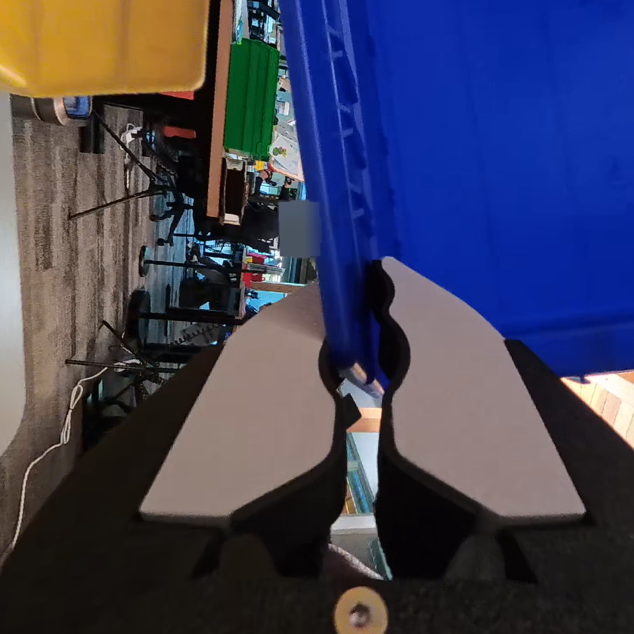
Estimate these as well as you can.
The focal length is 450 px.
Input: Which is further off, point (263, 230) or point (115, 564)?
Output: point (263, 230)
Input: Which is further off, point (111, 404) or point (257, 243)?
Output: point (257, 243)
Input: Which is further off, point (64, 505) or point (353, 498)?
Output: point (353, 498)
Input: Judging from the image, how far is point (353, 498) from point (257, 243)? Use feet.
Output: 9.8
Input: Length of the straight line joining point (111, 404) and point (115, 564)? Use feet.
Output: 10.0
